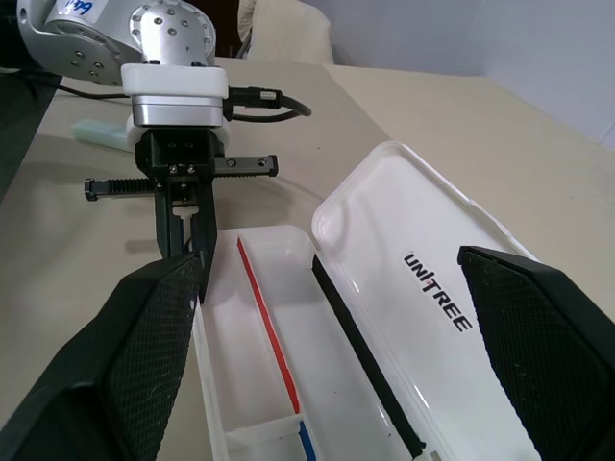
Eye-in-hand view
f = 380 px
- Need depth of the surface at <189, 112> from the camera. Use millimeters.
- ~178 millimetres.
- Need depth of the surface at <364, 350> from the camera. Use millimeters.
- ~220 millimetres.
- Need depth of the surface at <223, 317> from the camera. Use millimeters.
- ~231 millimetres.
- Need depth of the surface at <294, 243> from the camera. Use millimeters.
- ~277 millimetres.
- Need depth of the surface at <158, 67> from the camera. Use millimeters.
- ~170 millimetres.
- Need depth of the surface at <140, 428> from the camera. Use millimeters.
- ~64 millimetres.
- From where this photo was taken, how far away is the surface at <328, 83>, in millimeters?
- ~606 millimetres.
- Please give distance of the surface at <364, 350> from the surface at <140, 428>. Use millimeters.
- ~173 millimetres.
